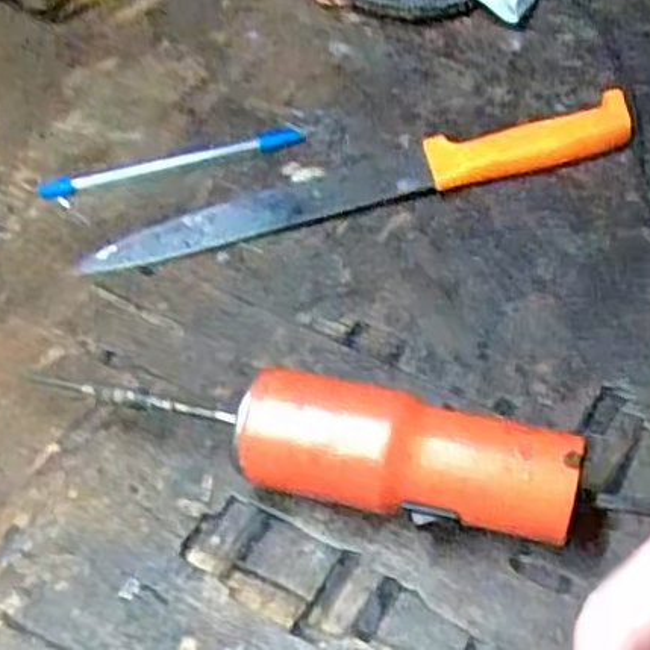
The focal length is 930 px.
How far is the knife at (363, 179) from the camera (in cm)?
48.1
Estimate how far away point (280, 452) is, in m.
0.336
